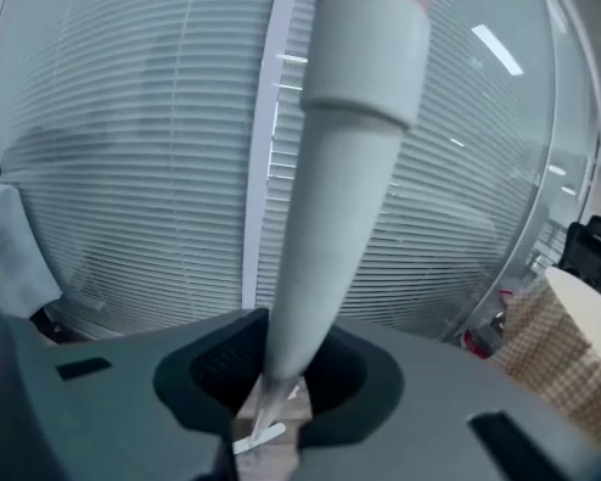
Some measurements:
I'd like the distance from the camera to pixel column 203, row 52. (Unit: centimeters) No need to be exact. 19 cm
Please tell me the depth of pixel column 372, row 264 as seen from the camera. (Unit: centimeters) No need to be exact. 48 cm
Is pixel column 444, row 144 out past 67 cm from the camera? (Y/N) N
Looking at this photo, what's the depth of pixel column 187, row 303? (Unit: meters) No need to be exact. 0.48 m
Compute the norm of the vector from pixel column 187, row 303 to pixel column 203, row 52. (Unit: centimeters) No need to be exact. 61 cm
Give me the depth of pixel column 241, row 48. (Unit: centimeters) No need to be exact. 20 cm
